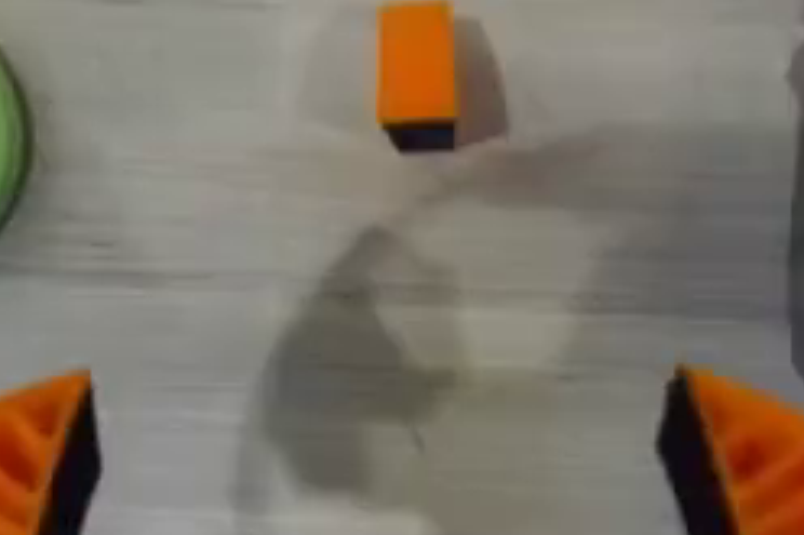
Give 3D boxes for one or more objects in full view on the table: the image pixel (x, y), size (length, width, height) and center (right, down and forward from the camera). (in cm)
1. orange block: [416, 69], [4.1, 2.1, 8.9], [0.5, -5.3, 33.6] cm

